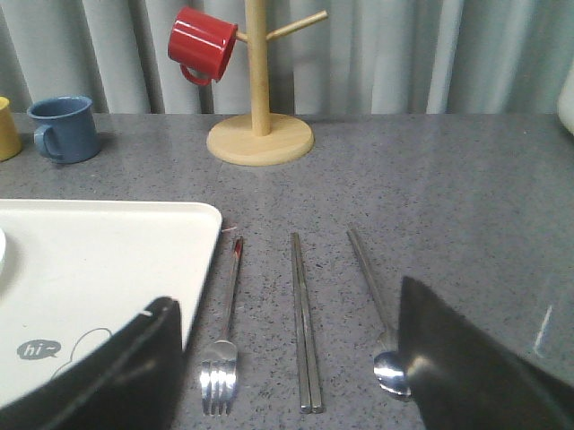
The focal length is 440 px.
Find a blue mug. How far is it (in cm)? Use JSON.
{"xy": [65, 136], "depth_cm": 55.1}
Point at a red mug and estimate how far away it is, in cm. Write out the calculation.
Location: (202, 40)
Edges: (169, 37), (228, 58)
Size in the image = sqrt((228 - 169)^2 + (58 - 37)^2) = 63 px
Real size: about 7.2 cm
Distance from the camera = focal length * real size / size in the image = 440 * 7.2 / 63 = 50.3 cm
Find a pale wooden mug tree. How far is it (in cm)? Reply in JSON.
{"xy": [264, 138], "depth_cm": 60.2}
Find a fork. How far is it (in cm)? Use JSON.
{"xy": [218, 378], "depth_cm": 30.5}
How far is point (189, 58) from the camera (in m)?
0.540
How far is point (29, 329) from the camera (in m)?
0.349
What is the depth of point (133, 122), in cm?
68.4
